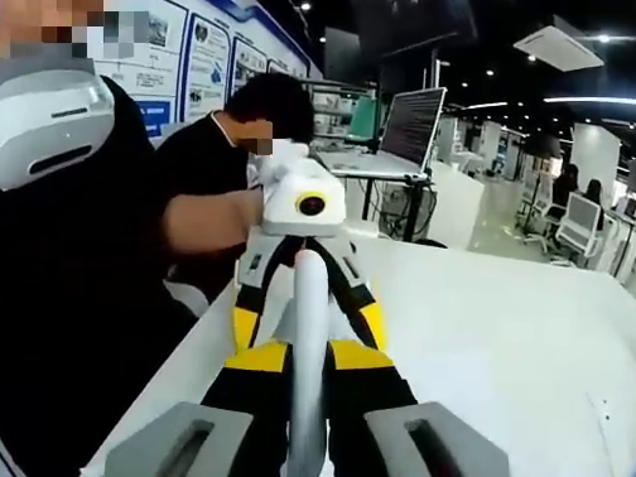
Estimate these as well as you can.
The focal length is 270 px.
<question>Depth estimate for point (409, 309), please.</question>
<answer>0.381 meters</answer>
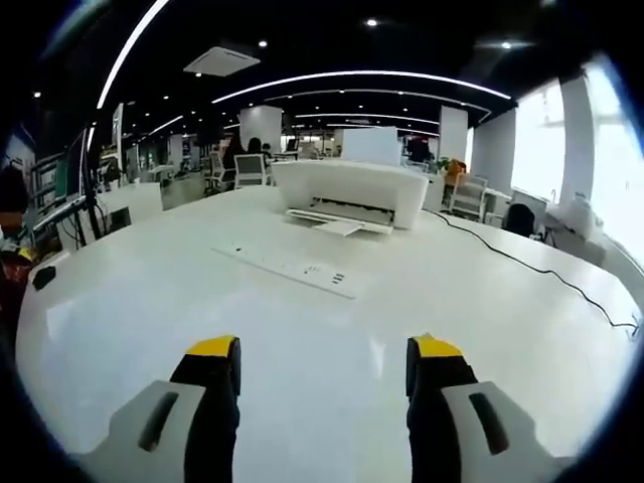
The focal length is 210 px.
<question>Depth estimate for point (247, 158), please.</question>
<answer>2.699 meters</answer>
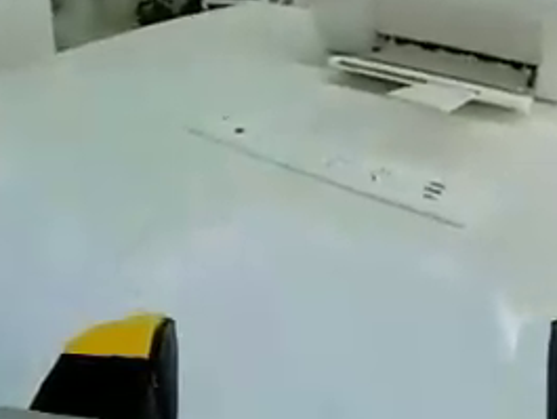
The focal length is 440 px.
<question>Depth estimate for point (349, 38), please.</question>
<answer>0.629 meters</answer>
